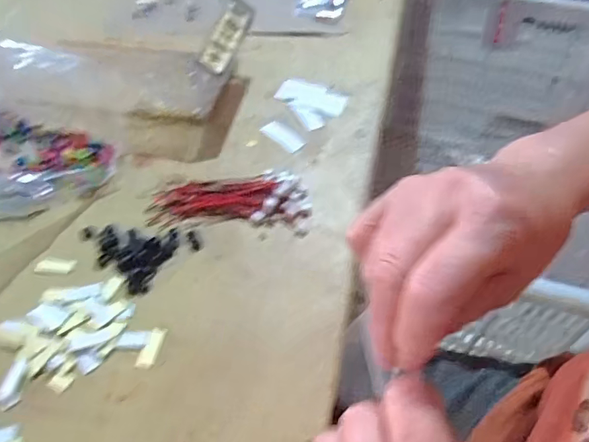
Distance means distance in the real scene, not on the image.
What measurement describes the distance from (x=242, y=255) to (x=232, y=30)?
0.233 meters

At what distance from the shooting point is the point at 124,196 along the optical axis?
16.67 inches

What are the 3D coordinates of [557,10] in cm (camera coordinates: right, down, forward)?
(44.6, -34.9, 83.6)

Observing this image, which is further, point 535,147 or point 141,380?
point 141,380

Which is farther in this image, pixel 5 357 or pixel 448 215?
pixel 5 357

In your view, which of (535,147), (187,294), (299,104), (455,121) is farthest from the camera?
(455,121)

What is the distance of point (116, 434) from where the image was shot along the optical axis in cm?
29.0

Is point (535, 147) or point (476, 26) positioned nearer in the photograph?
point (535, 147)

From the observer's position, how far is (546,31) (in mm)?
867

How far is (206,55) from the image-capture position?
17.91 inches

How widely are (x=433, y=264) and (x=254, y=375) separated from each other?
0.181 metres

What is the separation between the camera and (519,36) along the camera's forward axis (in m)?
0.886

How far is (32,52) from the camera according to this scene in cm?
42.2

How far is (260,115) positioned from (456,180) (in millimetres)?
321

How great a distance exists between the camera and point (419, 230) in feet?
0.623

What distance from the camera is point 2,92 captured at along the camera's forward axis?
1.573ft

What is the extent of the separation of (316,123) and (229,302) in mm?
215

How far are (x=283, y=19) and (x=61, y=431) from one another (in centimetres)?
50.3

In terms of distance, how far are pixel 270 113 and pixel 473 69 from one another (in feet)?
2.020

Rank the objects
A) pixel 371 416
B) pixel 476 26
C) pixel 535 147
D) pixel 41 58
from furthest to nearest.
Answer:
pixel 476 26 → pixel 41 58 → pixel 535 147 → pixel 371 416

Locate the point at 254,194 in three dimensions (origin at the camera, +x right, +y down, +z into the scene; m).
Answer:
(-0.033, -0.020, 0.412)

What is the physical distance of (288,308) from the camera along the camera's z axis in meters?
0.347

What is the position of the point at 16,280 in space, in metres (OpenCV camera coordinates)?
(-0.217, 0.048, 0.373)
